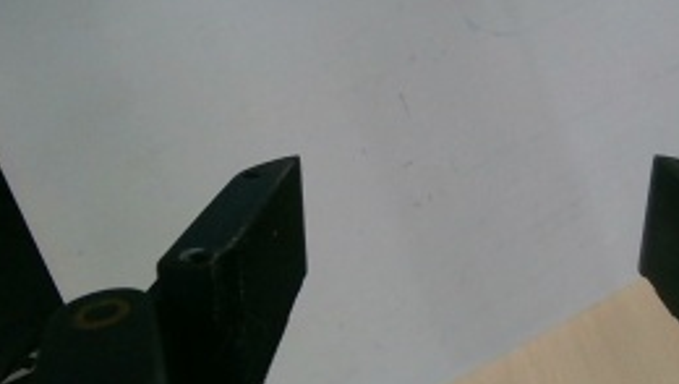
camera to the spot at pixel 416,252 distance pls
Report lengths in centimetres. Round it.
Around 37 cm

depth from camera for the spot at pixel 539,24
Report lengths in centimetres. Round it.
Around 38 cm

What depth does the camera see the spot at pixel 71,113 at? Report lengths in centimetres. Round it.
Around 36 cm

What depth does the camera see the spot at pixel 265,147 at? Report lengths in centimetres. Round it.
Around 37 cm

